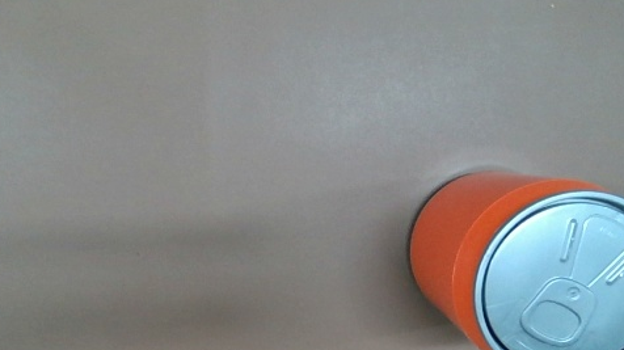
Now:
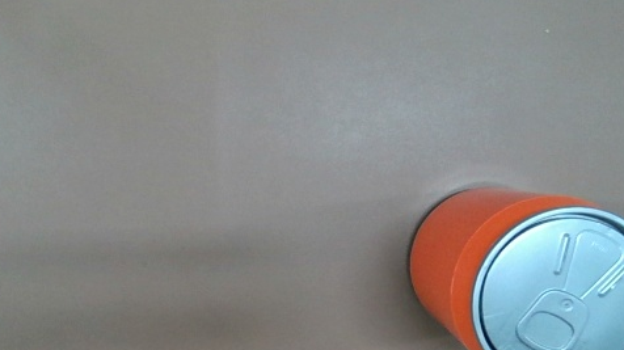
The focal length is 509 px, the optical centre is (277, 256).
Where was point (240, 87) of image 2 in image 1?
[232, 69]
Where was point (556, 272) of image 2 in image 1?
[562, 259]
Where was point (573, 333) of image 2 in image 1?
[580, 323]
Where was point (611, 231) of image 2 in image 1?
[620, 216]
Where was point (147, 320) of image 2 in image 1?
[141, 312]
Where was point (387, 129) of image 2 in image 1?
[385, 111]
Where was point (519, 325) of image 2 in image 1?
[524, 315]
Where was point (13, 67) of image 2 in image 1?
out of view
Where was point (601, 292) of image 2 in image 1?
[609, 280]
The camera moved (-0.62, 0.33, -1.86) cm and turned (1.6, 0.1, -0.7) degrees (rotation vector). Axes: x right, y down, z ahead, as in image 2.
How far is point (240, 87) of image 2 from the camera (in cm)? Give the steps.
In image 1: (232, 69)
Lens distortion: small
Without the rotation = (232, 69) rotated by (-1.6, -0.1, 0.7) degrees = (234, 84)
Parallax in x = 234 - 240 = -6 px, too small to triangulate
Estimated depth ~ 61.5 cm
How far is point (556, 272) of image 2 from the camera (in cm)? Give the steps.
In image 1: (562, 259)
Lens distortion: small
Without the rotation = (562, 259) rotated by (-1.6, -0.1, 0.7) degrees = (561, 277)
Parallax in x = 561 - 556 = 5 px, too small to triangulate
Estimated depth ~ 44.7 cm
